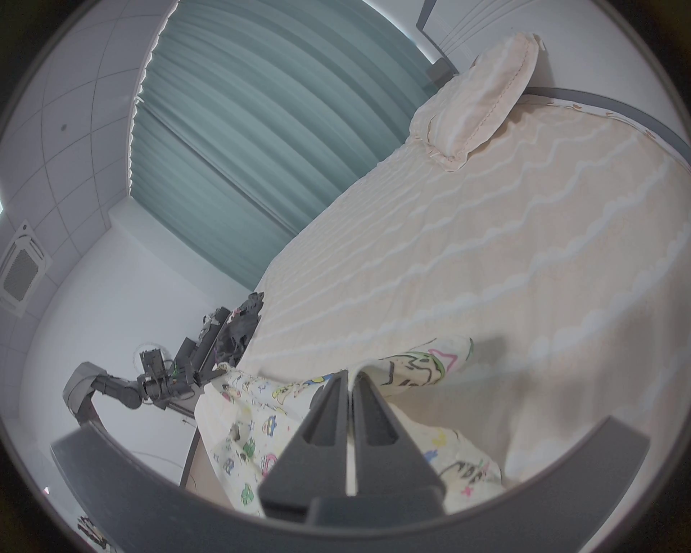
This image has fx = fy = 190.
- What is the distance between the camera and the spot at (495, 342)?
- 0.131 metres
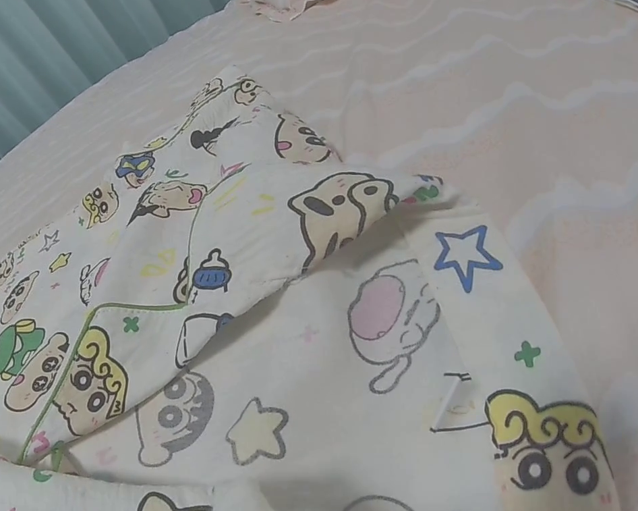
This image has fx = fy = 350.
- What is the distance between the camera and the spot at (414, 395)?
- 0.104 metres
